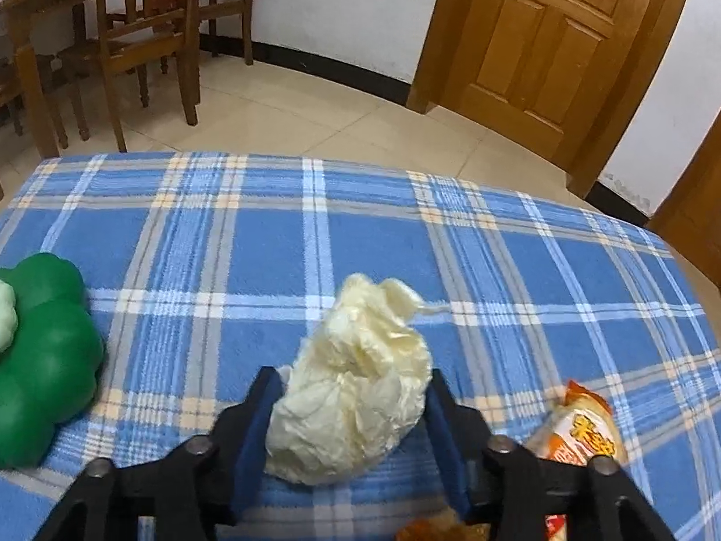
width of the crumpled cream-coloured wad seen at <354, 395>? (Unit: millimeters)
41
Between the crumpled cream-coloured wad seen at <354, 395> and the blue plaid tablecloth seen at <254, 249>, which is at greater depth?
blue plaid tablecloth
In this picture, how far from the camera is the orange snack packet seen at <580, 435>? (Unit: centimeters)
10.7
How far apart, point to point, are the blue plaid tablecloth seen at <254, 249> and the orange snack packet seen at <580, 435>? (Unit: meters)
0.162
